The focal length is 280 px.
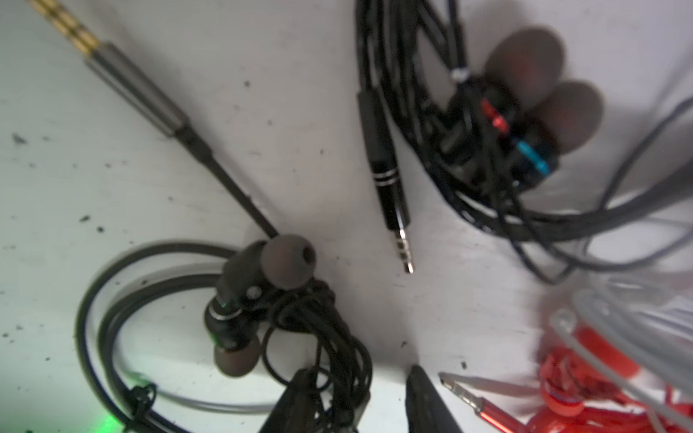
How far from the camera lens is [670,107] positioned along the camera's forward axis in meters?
0.053

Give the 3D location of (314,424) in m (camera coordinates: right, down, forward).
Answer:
(-0.010, 0.066, 0.094)

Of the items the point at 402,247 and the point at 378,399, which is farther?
the point at 378,399

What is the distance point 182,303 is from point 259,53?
6.9 centimetres

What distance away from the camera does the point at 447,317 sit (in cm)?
8.2

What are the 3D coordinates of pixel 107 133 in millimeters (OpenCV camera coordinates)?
(-51, -17, 64)

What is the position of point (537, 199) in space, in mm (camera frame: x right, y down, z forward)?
(45, -4, 63)

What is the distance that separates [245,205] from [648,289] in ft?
0.351

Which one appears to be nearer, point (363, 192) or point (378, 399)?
point (363, 192)

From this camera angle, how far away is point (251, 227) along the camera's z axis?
72mm

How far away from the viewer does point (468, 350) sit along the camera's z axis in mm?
88

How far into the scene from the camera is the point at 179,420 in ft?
0.381

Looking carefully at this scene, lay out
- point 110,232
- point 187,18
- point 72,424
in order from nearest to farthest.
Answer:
1. point 187,18
2. point 110,232
3. point 72,424

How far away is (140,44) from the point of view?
5.5cm

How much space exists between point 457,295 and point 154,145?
0.271ft

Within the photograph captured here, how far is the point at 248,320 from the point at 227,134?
0.138ft

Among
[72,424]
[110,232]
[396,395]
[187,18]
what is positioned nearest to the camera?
[187,18]

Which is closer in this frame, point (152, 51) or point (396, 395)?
point (152, 51)

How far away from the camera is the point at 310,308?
74 millimetres

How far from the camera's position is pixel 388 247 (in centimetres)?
7.2

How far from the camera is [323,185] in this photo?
6.6 centimetres

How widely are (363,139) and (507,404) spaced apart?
0.343 feet
